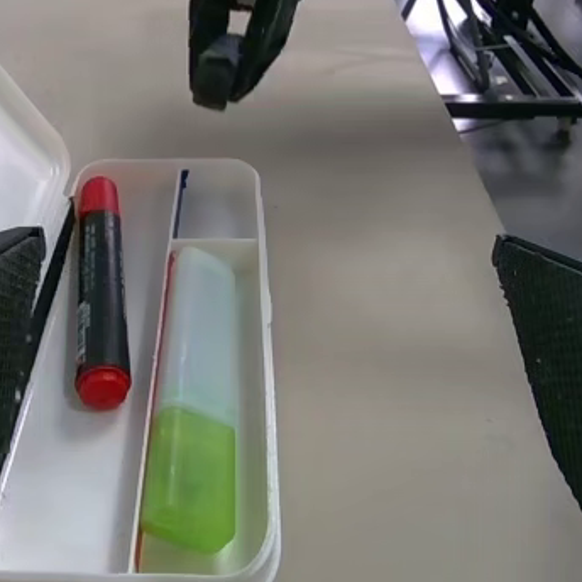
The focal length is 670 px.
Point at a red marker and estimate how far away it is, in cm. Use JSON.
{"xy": [104, 379], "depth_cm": 21.2}
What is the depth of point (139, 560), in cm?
17.9
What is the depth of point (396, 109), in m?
0.377
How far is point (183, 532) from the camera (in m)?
0.174
